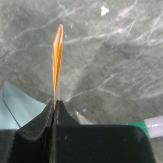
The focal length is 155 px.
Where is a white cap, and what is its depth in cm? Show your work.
Position in the image: (154, 127)
Edge pixels: (156, 116), (160, 136)
Apparent size = √((160 − 156)² + (136 − 116)²) = 20 px
Physical size ≈ 2.0 cm
Distance from the camera = focal length × physical size ÷ apparent size = 155 × 2.0 ÷ 20 = 15.5 cm
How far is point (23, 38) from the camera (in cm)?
26.6
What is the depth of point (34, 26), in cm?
25.8
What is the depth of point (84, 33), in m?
0.216
